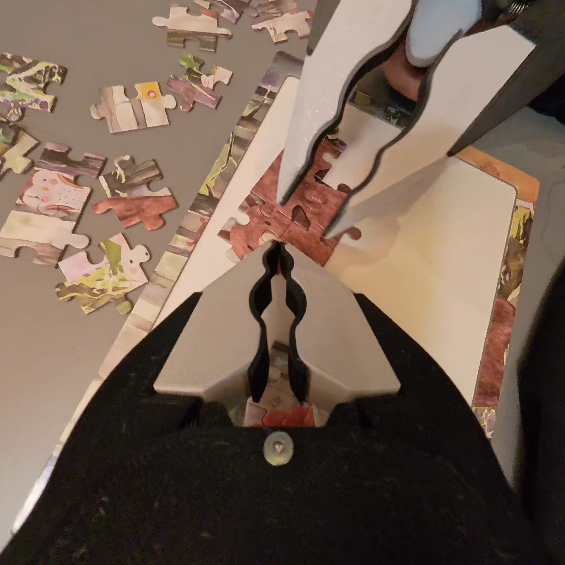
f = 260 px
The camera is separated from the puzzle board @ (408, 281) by 6.4 in.
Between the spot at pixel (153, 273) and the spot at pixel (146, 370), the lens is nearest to the spot at pixel (146, 370).
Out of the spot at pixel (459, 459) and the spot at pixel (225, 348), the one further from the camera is the spot at pixel (225, 348).
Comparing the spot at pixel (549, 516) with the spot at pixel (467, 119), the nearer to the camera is the spot at pixel (467, 119).
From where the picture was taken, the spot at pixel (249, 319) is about 3.4 in away.
